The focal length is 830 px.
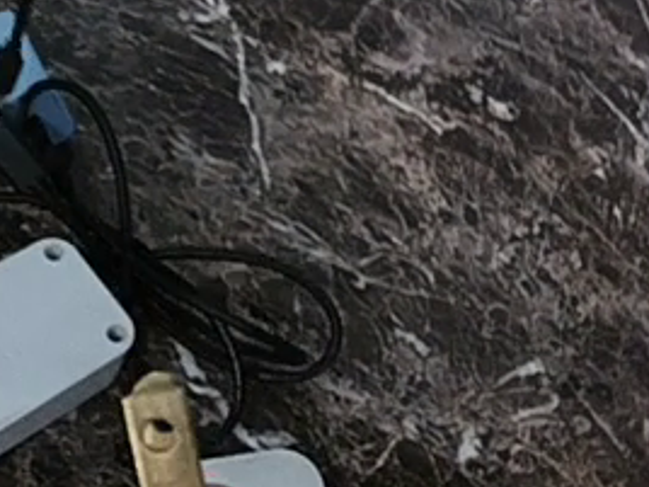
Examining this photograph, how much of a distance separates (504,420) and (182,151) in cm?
16.9

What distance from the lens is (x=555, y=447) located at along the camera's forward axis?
319 mm

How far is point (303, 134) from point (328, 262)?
0.060m

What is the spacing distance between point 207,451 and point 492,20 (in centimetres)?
26.4

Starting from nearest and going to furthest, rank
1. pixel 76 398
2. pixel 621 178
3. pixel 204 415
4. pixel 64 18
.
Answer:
1. pixel 76 398
2. pixel 204 415
3. pixel 64 18
4. pixel 621 178

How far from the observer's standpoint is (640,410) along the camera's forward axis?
0.336 meters

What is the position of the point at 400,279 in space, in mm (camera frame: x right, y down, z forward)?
(31, 15, 335)

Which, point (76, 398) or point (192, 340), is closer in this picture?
point (76, 398)

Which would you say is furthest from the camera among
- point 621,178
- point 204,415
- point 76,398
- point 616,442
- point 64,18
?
point 621,178

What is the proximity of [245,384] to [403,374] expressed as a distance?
62mm

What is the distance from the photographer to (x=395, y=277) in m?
0.335

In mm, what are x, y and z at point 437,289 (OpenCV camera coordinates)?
(46, 19, 337)

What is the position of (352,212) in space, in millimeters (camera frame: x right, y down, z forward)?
(11, -13, 343)

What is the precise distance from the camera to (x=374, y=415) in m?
0.306

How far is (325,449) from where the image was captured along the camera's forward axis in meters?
0.296

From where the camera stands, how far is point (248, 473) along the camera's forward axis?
26.8 centimetres

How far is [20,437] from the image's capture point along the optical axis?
25.5cm

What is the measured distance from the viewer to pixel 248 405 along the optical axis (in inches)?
11.65

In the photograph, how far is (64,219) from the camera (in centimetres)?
30.1

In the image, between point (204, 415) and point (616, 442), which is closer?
point (204, 415)

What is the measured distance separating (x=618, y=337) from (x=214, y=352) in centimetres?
17.7

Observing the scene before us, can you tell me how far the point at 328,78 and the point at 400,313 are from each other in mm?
115

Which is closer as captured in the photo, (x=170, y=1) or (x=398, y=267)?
(x=398, y=267)
